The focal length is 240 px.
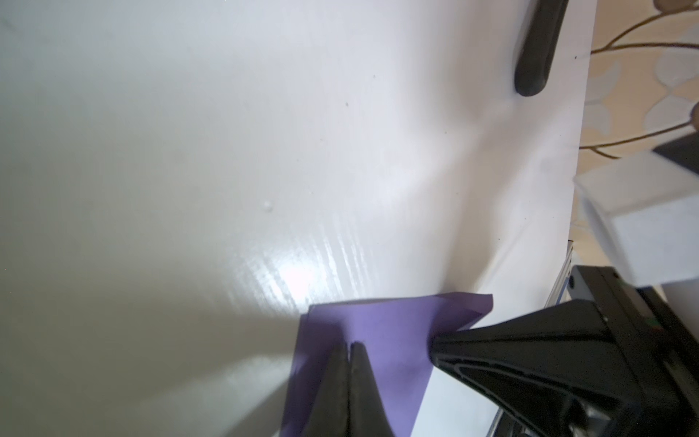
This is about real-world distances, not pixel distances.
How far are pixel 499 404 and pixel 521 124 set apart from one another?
0.19 meters

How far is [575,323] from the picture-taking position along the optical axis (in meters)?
0.13

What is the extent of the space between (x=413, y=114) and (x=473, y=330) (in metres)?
0.12

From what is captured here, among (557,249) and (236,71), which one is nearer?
(236,71)

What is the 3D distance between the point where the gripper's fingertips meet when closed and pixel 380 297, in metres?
0.03

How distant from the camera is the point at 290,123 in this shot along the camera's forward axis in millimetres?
68

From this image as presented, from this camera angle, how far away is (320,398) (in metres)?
0.07

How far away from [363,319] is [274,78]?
0.09 metres

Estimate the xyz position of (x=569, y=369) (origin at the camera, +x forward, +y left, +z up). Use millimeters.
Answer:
(114, -104, -67)

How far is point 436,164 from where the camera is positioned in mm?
119

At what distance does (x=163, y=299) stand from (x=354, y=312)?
0.212 ft

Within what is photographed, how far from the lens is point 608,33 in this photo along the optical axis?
1.200ft

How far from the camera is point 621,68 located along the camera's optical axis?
14.68 inches

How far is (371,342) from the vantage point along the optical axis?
109 millimetres

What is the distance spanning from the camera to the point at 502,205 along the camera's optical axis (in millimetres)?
193

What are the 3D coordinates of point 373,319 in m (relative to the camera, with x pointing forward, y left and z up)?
(0.107, -0.011, -0.042)

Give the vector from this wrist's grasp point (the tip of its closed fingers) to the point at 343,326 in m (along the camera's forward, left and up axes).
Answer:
(0.001, 0.002, 0.010)

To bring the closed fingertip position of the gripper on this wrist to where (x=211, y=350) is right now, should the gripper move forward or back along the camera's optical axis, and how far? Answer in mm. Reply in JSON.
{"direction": "back", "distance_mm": 29}

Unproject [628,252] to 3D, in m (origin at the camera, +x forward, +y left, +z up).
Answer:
(0.074, -0.085, -0.010)

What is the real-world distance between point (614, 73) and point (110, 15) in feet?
1.95

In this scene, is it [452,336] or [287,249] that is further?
[452,336]

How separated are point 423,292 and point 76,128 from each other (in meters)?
0.14

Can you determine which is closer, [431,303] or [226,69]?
[226,69]

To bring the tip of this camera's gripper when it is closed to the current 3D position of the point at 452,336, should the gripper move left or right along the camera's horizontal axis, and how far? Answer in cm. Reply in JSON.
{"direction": "right", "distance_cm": 6.1}

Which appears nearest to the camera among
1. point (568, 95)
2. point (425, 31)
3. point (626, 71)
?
point (425, 31)

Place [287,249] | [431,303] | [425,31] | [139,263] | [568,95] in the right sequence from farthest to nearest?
[568,95], [431,303], [425,31], [287,249], [139,263]

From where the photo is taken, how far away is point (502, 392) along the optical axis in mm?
141
